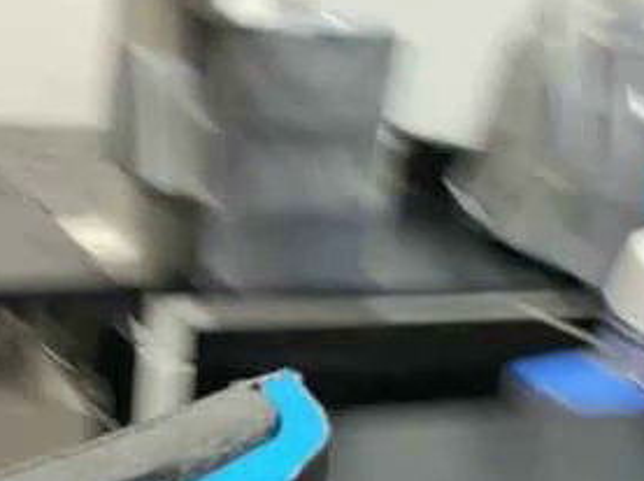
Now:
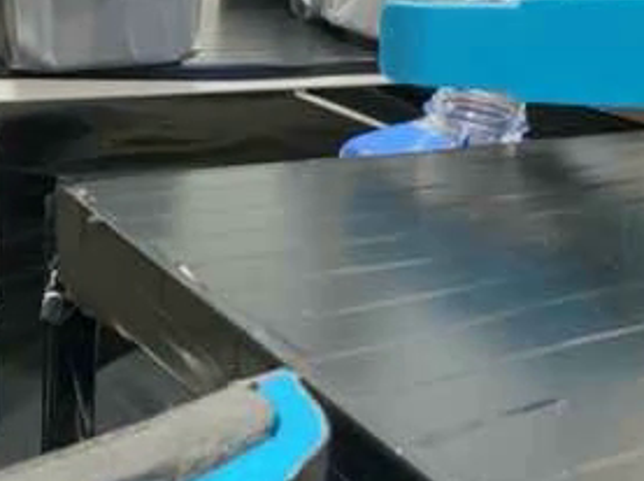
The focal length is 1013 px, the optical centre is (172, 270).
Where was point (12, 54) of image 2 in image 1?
[203, 278]
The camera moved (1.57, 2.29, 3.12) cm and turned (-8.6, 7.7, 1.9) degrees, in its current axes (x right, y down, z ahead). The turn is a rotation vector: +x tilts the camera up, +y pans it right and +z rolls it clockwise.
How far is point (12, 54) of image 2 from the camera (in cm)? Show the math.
Same point in image 1: (203, 278)
Lens distortion: small
Corrected for the turn = (203, 278) rotated by (8.6, -7.7, -1.9) degrees = (64, 126)
Parallax in y = 126 - 54 = 72 px
Pixels from centre = 126 - 270 = -144 px
Depth = (focal length * move down - pixels from centre * move ahead) / parallax = (1013 * 2.29 - (-144) * 3.12) / 72 = (2319.77 - (-449.28)) / 72 = 2769.05 / 72 = 38.5 cm
